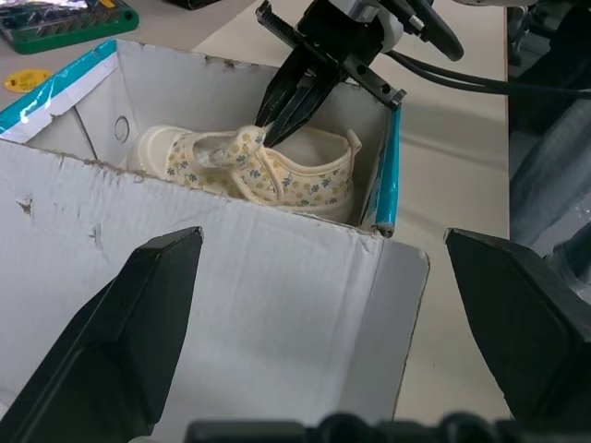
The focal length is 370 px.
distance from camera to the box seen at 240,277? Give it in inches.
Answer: Roughly 5.5 in
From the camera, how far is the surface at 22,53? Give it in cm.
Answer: Roughly 40.5 cm
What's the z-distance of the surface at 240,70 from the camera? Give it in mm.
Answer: Roughly 226 mm
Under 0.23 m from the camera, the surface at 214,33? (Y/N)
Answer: N
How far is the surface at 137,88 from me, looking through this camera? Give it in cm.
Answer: Roughly 24.8 cm
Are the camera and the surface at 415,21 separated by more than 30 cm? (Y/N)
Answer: N
